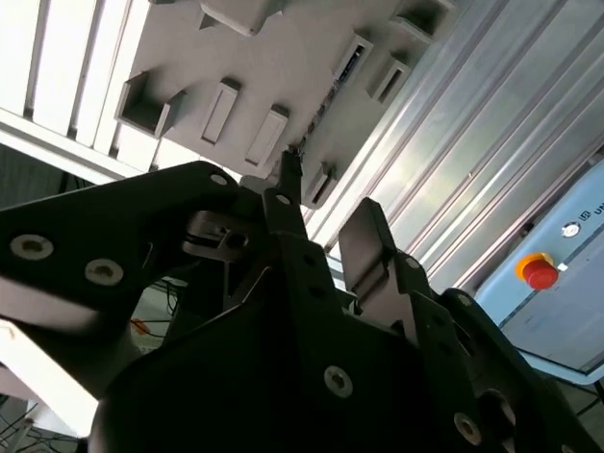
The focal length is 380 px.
For this image, determine the depth of point (364, 391). [millimeters] Tell me briefly. -> About 70 mm.
Find the distance between point (168, 10) and the camera. [millimeters] Tell me briefly. -> The camera is 291 mm from point (168, 10).
Need to know the nearer one: point (310, 22) or point (82, 371). Tell me briefly. -> That's point (82, 371).
How much is the distance from point (168, 10) to point (134, 117)? [millimeters] Tell me briefly. -> They're about 88 mm apart.
